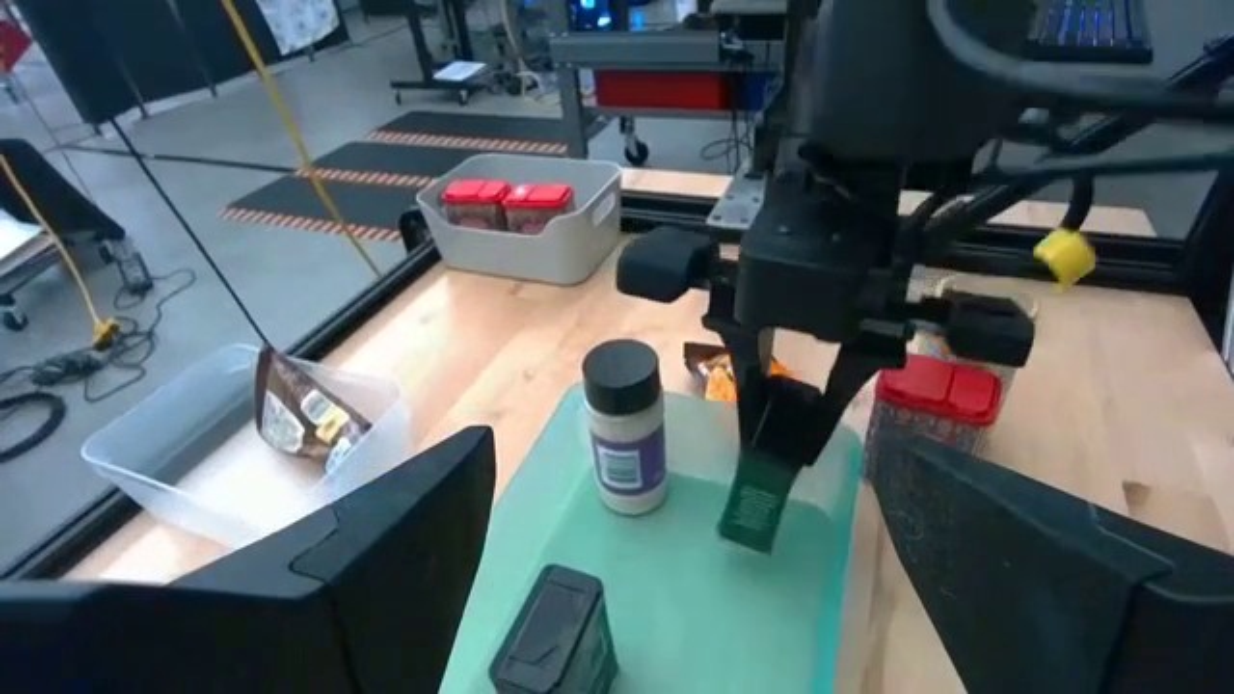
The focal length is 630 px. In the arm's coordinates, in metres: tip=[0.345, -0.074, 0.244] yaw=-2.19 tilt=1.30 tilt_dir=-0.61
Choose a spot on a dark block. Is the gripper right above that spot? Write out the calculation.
Dark block: pixel (758, 506)
Spot straight below the gripper: below the image
Error right in the image ≈ 0.053 m
Error up in the image ≈ 0.141 m
Image right, in the arm's axes = (cos(yaw), sin(yaw)) = (cos(-2.19), sin(-2.19)) = (-0.580, -0.814)
Image up, in the arm's axes = (-sin(yaw), cos(yaw)) = (0.814, -0.580)
Move = error right × image right + error up × image up = 0.053 × (-0.580, -0.814) + 0.141 × (0.814, -0.580) = (0.084, -0.125) m
New position = tip + move = (0.345, -0.074) + (0.084, -0.125) = (0.429, -0.199) m
Length of the move = √(0.084² + (-0.125)²) = 0.151 m
Lined up (within 0.02 m)? 0.151 ≥ 0.02, so no
